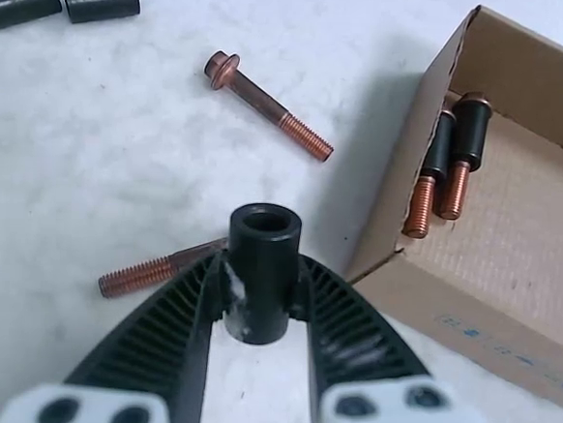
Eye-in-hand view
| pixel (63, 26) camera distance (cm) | 21.8 |
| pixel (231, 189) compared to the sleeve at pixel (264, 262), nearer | sleeve at pixel (264, 262) |
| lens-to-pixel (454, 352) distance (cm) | 19.1 |
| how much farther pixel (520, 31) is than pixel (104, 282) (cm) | 4.5 |
